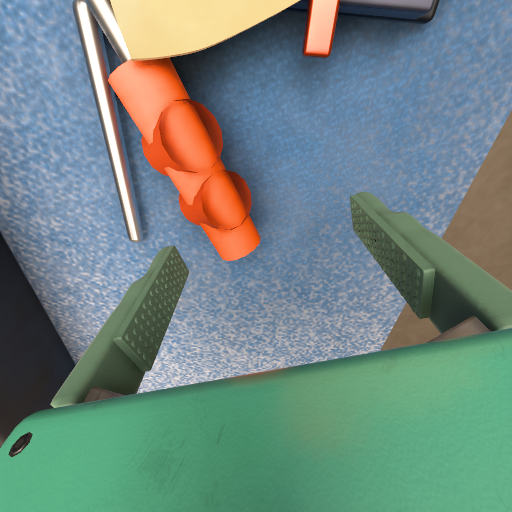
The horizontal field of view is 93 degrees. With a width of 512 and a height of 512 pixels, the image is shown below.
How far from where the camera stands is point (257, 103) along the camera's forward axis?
15.1 centimetres

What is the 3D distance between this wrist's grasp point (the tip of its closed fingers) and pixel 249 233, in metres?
0.026

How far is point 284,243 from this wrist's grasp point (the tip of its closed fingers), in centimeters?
6.3

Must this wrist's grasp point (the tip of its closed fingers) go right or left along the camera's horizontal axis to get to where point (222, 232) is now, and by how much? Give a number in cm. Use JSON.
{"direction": "left", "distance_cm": 2.6}

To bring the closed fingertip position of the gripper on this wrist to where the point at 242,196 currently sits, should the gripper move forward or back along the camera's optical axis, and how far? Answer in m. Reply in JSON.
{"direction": "forward", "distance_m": 0.025}

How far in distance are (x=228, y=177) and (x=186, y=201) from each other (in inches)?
1.23

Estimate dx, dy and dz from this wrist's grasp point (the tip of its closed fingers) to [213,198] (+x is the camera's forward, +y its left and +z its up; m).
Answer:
(0.003, 0.030, 0.024)

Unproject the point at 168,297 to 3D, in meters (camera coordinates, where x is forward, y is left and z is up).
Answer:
(0.128, 0.046, -0.022)

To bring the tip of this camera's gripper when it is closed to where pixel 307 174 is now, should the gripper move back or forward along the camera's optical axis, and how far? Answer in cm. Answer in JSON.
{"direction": "forward", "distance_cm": 2.9}

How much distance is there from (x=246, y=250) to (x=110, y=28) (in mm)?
133

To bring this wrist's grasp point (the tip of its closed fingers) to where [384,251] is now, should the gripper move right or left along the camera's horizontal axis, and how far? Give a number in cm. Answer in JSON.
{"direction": "right", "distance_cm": 5.0}

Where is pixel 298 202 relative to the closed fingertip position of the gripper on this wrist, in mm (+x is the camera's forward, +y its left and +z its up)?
(40, -29, 30)

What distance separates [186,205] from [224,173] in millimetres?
33

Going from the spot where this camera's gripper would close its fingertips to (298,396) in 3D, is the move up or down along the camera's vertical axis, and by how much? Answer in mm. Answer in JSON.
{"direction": "down", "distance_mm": 35}

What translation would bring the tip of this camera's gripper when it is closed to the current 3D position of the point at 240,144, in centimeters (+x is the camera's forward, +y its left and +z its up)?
(1.7, 1.4, 6.4)

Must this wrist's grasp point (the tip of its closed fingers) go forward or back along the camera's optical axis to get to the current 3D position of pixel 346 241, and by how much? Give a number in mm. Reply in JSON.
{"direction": "forward", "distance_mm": 59}

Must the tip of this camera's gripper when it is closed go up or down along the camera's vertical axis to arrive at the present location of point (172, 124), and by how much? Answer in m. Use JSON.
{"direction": "up", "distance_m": 0.058}

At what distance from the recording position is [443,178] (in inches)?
6.96

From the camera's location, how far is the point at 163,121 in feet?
0.414

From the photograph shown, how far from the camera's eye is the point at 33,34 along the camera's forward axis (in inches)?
5.21
